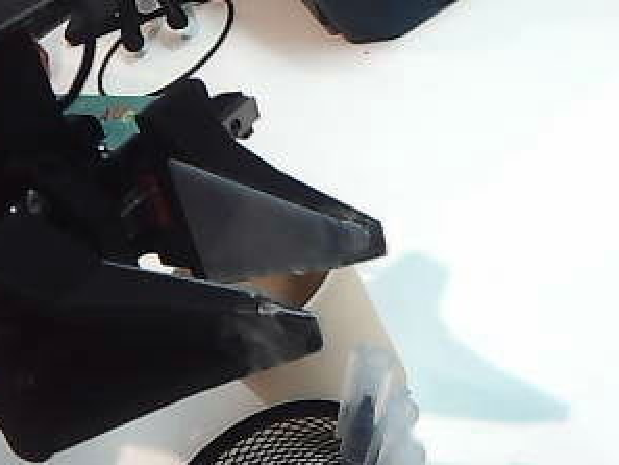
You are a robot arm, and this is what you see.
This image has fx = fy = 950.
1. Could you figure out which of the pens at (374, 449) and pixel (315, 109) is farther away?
pixel (315, 109)
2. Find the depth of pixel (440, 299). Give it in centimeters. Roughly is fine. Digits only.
44
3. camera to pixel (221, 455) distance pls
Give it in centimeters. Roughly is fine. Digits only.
31
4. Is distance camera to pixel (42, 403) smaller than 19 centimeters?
Nope.
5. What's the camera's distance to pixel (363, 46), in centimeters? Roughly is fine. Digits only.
61
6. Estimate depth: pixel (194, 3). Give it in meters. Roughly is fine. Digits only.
0.77
